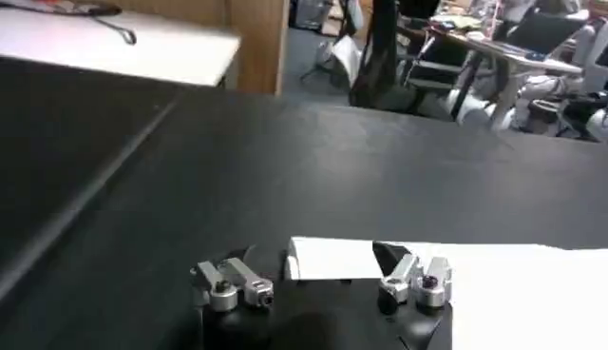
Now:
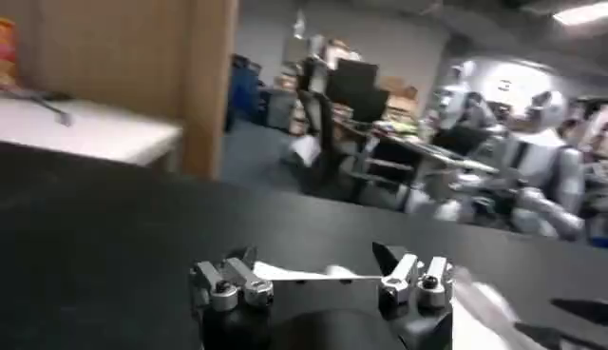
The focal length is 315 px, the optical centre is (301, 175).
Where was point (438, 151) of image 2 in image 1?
[511, 50]
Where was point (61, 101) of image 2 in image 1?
[111, 14]
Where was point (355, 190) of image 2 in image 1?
[415, 100]
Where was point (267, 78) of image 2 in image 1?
out of view
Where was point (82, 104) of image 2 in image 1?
[131, 16]
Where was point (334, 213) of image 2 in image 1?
[447, 133]
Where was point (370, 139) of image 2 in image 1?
[426, 38]
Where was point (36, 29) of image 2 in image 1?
out of view
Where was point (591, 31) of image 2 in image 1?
out of view
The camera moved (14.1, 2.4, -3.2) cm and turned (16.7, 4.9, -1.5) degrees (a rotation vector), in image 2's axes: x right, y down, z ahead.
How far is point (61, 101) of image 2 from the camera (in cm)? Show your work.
Match in image 1: (111, 14)
Lens distortion: small
Without the rotation = (111, 14) rotated by (-16.7, -4.9, 1.5) degrees = (97, 107)
Parallax in x = 97 - 61 = 36 px
Pixels from centre = 97 - 301 = -204 px
Depth = (focal length * move right - pixels from centre * move ahead) / parallax = (315 * 14.1 - (-204) * (-3.2)) / 36 = (4441.5 - 652.8) / 36 = 3788.7 / 36 = 105.2 cm
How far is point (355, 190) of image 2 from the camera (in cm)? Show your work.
Match in image 1: (415, 100)
Lens distortion: small
Without the rotation = (415, 100) rotated by (-16.7, -4.9, 1.5) degrees = (384, 196)
Parallax in x = 384 - 355 = 29 px
Pixels from centre = 384 - 301 = 83 px
Depth = (focal length * move right - pixels from centre * move ahead) / parallax = (315 * 14.1 - 83 * (-3.2)) / 29 = (4441.5 - (-265.6)) / 29 = 4707.1 / 29 = 162.3 cm
